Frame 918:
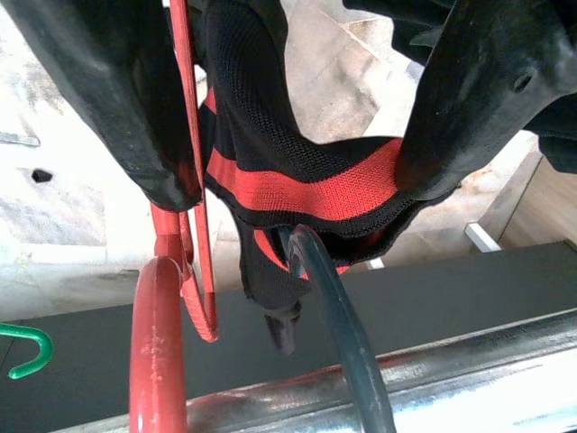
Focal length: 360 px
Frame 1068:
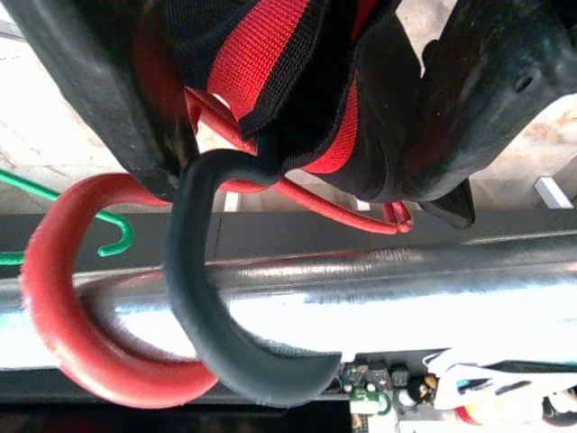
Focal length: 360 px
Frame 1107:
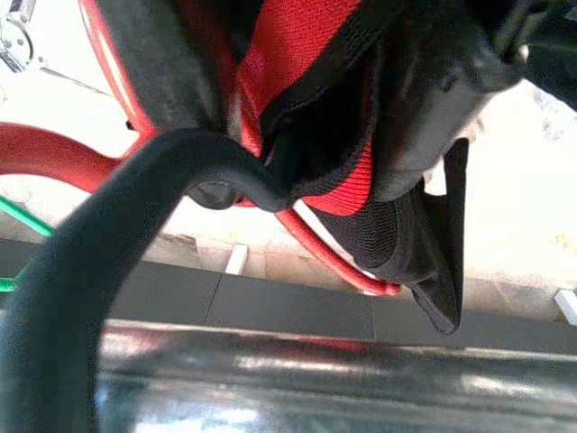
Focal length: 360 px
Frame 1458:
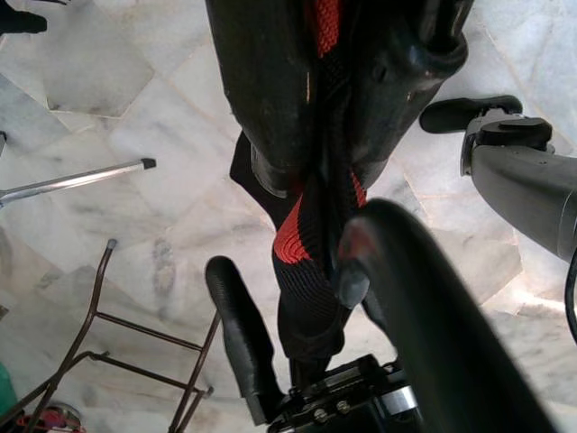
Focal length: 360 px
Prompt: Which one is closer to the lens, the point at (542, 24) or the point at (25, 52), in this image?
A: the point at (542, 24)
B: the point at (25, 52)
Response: A: the point at (542, 24)

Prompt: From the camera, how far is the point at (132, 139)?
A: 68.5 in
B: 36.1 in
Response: B: 36.1 in

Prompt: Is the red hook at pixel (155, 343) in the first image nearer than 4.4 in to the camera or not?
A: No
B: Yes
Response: B: Yes

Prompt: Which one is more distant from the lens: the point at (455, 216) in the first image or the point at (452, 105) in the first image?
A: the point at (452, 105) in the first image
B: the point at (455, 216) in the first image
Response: B: the point at (455, 216) in the first image

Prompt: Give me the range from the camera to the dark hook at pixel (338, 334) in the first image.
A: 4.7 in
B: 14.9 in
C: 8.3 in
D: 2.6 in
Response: D: 2.6 in

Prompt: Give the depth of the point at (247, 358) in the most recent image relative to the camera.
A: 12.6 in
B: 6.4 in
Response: B: 6.4 in

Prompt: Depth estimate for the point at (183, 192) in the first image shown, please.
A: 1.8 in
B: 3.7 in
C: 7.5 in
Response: B: 3.7 in

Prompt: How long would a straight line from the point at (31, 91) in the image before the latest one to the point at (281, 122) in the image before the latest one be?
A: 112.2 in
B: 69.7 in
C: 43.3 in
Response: C: 43.3 in

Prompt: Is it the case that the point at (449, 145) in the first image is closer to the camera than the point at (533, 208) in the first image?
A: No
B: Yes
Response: B: Yes

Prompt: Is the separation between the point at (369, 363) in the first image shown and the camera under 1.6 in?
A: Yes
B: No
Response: B: No

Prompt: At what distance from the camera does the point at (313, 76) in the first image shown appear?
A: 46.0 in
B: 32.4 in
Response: B: 32.4 in

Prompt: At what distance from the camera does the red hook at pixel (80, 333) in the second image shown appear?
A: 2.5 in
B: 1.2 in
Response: A: 2.5 in

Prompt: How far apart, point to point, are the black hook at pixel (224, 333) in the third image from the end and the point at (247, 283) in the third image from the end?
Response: 0.4 in

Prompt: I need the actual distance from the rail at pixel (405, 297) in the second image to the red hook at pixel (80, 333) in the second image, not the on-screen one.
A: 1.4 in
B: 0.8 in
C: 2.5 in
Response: C: 2.5 in

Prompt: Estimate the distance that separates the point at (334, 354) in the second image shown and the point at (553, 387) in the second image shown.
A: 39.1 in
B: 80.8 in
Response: A: 39.1 in

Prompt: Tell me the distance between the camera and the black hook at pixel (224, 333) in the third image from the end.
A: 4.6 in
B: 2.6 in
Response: B: 2.6 in

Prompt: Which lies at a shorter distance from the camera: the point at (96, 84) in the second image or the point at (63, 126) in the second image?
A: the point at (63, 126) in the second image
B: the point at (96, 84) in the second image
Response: B: the point at (96, 84) in the second image

